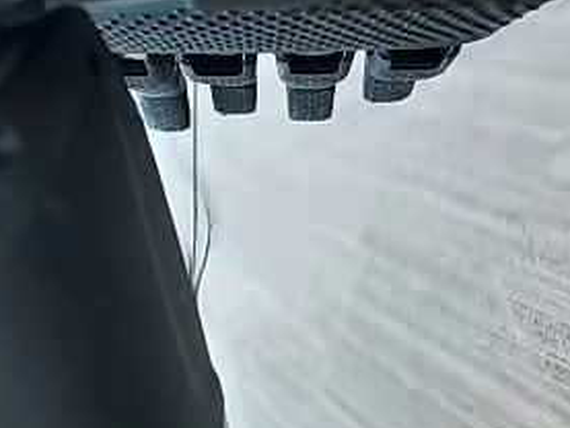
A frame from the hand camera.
measured depth of the surface at (464,328) (centimeters) = 78.0
the surface at (153,404) compared to the surface at (338,317), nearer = surface at (153,404)
dist the surface at (464,328) to the surface at (324,330) (centimeters) = 26.5
